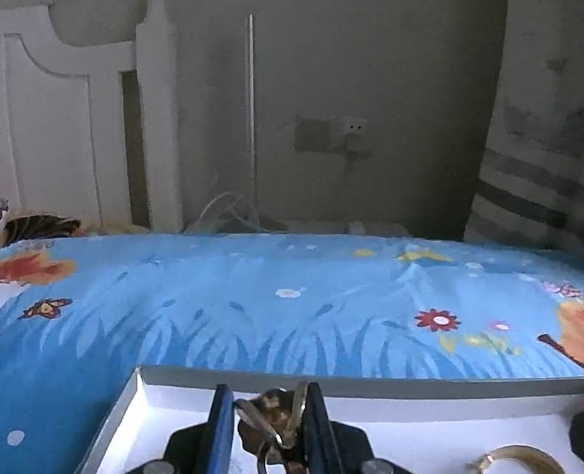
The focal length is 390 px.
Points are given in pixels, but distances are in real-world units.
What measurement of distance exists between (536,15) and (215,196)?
2.558ft

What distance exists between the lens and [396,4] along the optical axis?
0.749 m

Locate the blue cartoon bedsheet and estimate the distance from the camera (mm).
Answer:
(271, 308), 313 mm

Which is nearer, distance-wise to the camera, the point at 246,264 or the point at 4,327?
the point at 4,327

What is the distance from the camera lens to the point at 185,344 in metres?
0.267

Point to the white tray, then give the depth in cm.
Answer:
(399,386), 19.4 cm

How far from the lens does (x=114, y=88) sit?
2.545ft

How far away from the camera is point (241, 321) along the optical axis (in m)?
0.296

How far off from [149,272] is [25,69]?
78.2 cm

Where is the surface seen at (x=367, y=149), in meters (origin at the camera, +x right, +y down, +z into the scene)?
(0.173, -0.202, 0.879)

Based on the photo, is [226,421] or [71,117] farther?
[71,117]

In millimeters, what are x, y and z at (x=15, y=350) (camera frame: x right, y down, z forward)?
(-212, 79, 239)

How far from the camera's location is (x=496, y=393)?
193 mm

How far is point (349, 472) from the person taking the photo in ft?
0.226

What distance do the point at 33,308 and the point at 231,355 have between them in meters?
0.189

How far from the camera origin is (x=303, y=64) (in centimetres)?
80.5

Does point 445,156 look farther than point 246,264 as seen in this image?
Yes

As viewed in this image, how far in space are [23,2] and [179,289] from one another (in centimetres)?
89.8

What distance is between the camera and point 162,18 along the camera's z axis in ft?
2.345

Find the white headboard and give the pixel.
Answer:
(15, 110)
